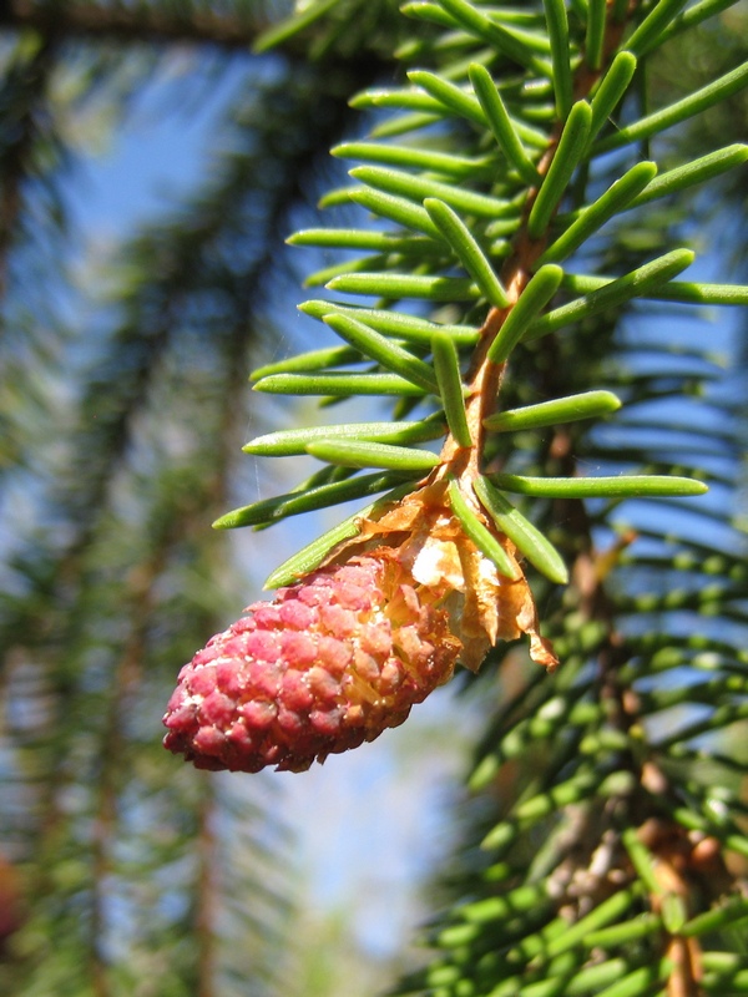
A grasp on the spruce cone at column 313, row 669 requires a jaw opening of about 10 mm.
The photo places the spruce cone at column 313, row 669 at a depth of 87 mm.
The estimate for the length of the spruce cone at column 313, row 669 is 19 mm.
